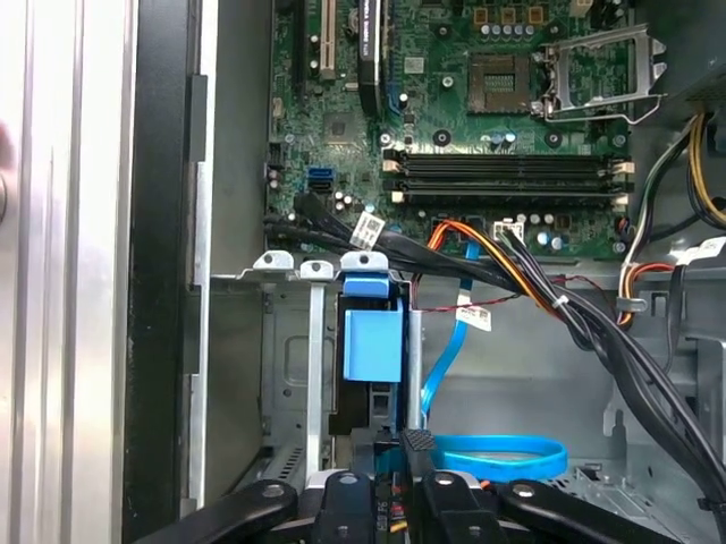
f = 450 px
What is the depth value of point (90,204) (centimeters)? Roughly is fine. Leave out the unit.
34
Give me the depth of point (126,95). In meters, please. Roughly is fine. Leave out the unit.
0.34
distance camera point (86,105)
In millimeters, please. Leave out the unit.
345
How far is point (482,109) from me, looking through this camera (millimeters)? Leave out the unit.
304
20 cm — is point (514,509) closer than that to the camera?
Yes.
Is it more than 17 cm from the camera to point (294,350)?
Yes.
